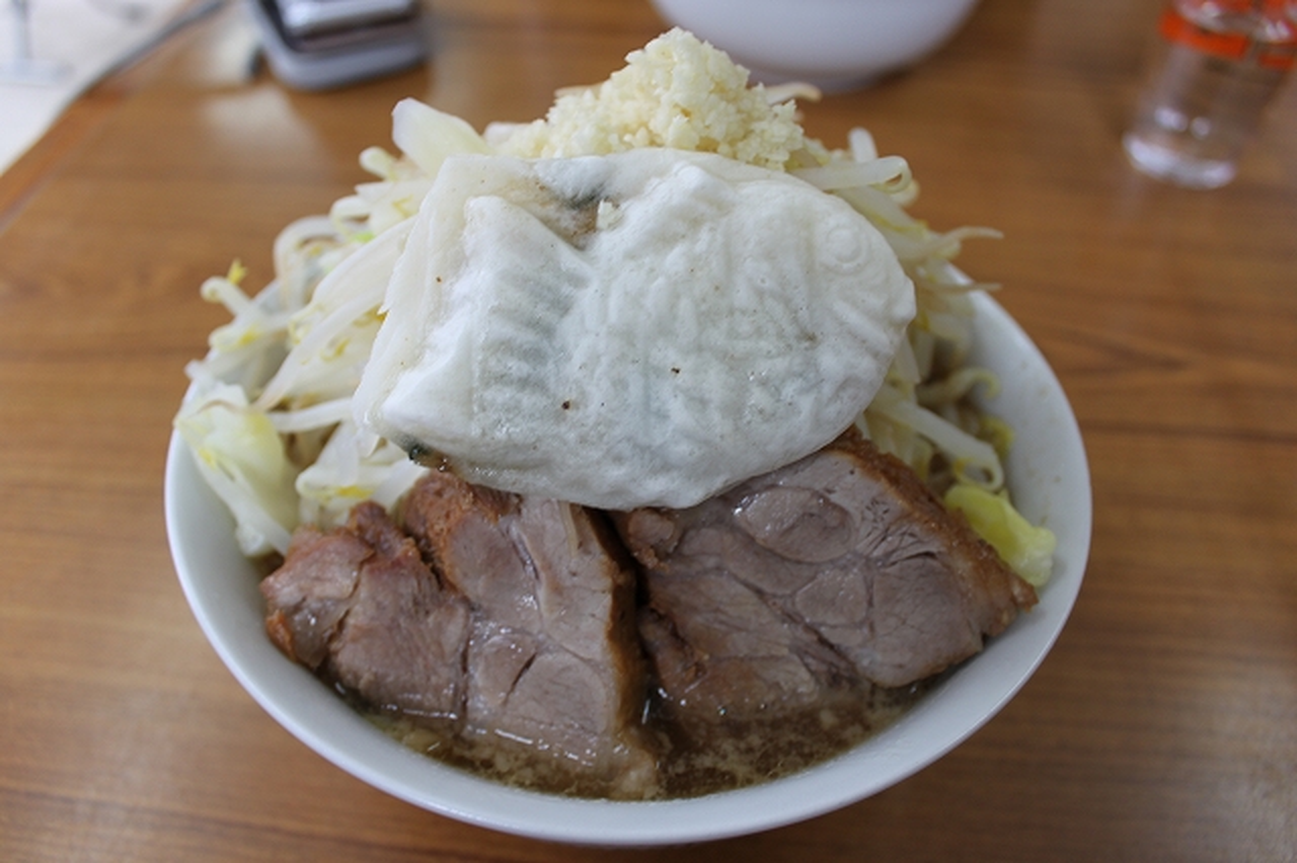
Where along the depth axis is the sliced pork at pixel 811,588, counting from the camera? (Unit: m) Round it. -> roughly 0.26 metres
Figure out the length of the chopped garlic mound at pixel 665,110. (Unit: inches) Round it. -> roughly 3 inches
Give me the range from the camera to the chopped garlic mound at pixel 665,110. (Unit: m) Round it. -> roughly 0.24 metres
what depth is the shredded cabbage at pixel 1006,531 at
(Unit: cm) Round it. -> roughly 27 centimetres
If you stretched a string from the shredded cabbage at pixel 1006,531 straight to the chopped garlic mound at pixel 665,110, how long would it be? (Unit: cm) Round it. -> roughly 13 centimetres
